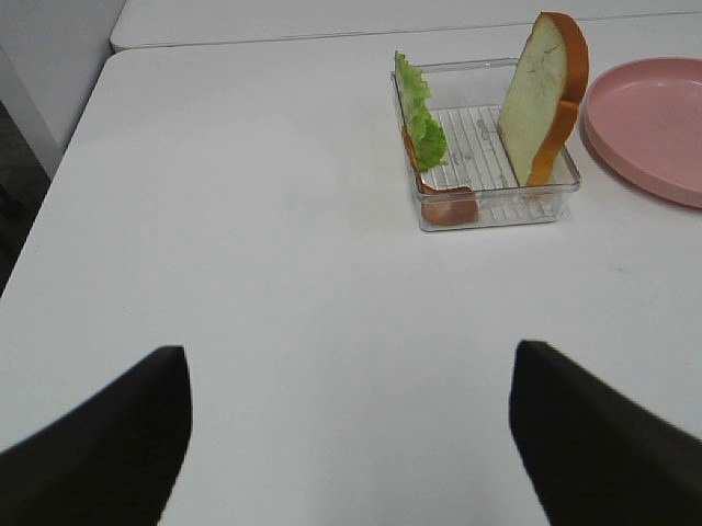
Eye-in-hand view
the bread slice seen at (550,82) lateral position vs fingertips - 16.6 cm right
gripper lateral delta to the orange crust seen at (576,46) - 17.6 cm right
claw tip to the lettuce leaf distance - 39.2 cm
